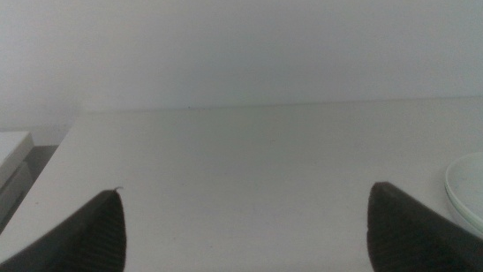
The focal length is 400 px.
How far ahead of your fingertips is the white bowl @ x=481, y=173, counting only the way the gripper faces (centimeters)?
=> 29.9 cm
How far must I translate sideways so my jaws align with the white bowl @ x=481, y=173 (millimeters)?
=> right 277 mm
